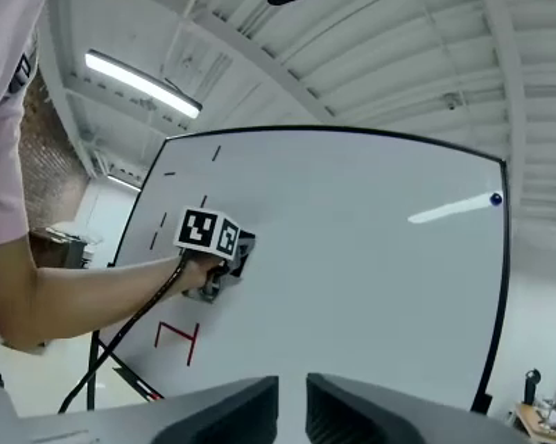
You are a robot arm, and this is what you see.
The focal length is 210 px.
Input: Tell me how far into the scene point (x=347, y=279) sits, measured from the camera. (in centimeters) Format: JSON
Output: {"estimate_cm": 40.8}
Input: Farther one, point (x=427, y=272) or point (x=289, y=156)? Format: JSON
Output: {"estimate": "point (x=289, y=156)"}
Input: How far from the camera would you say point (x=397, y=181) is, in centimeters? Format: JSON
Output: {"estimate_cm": 46.4}
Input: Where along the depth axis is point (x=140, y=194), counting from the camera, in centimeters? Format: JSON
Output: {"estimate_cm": 79.1}
